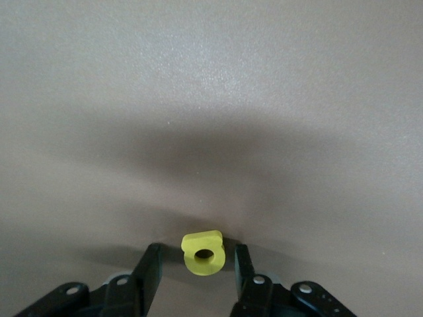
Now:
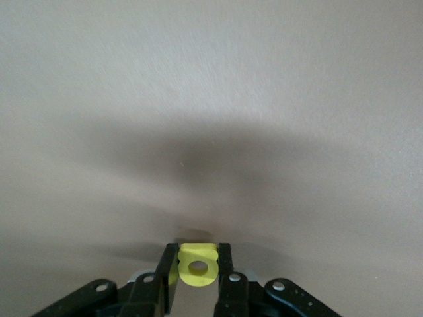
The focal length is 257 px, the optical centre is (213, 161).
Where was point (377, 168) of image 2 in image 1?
[387, 128]
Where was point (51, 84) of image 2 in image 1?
[17, 27]
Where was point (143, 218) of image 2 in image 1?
[126, 184]
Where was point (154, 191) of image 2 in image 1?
[138, 153]
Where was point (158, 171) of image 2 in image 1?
[142, 130]
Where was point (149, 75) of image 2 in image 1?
[130, 18]
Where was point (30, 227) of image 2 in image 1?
[2, 193]
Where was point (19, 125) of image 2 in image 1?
out of view
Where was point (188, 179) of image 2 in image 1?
[176, 140]
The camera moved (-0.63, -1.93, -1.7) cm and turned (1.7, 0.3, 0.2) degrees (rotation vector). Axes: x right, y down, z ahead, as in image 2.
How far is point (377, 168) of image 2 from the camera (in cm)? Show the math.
Match in image 1: (387, 128)
Lens distortion: small
With the camera's turn undone = (387, 128) rotated by (-1.7, -0.3, -0.2) degrees = (384, 135)
Shift in y = 135 - 168 = -33 px
Pixels from centre = 135 - 161 = -26 px
Depth = (focal length · move down - pixels from centre · move ahead) / shift = (257 · (-1.93) - (-26) · (-1.7)) / (-33) = (-496.01 - 44.2) / (-33) = -540.21 / (-33) = 16.4 cm
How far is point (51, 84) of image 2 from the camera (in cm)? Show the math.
Match in image 1: (17, 27)
Lens distortion: small
With the camera's turn undone = (17, 27) rotated by (-1.7, -0.3, -0.2) degrees = (17, 37)
Shift in y = 37 - 84 = -47 px
Pixels from centre = 37 - 161 = -124 px
Depth = (focal length · move down - pixels from centre · move ahead) / shift = (257 · (-1.93) - (-124) · (-1.7)) / (-47) = (-496.01 - 210.8) / (-47) = -706.81 / (-47) = 15.0 cm
